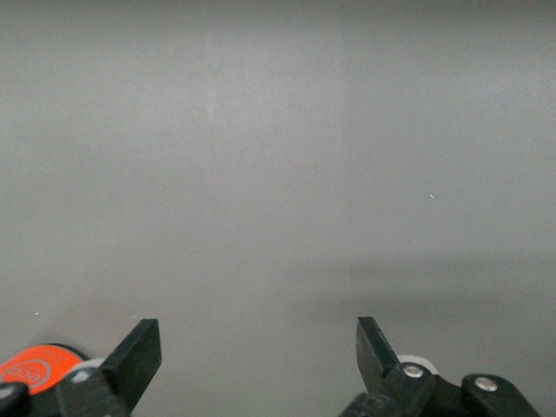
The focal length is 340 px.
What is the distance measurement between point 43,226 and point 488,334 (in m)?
0.793

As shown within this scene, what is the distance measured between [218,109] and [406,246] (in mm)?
379

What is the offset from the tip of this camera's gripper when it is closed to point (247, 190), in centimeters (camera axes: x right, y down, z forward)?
(-4.5, -9.8, 39.6)

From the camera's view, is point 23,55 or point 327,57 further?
point 23,55

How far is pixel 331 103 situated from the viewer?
1.750 ft

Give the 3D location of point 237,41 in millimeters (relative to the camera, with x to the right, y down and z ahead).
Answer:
(-69, -273, 534)

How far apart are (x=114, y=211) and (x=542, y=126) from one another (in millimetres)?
707

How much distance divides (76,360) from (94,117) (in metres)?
0.424

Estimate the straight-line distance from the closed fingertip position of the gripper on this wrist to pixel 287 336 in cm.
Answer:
44.6

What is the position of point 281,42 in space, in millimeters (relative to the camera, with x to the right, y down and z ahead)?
(2, -269, 529)

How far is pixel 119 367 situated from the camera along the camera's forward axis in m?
0.114

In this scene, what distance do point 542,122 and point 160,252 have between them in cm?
64.9

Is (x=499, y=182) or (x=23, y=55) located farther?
(x=23, y=55)

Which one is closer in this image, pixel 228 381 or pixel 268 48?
pixel 268 48

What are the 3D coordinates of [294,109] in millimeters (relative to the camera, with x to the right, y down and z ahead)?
(23, -164, 539)

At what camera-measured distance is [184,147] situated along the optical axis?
56.1 cm

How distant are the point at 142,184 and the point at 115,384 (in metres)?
0.504

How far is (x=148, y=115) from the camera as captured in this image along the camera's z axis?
56.0 centimetres

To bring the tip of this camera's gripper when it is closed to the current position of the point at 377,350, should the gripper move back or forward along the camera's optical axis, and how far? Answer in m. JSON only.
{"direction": "back", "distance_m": 0.044}

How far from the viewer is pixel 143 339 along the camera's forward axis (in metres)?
0.134

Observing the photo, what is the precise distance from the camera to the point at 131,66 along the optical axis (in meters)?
0.553

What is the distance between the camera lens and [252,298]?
1.904 feet

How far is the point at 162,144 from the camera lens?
1.848 feet

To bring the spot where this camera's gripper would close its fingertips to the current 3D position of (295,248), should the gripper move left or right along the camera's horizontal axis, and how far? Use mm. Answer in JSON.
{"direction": "right", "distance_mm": 36}

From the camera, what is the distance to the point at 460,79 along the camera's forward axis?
20.22 inches
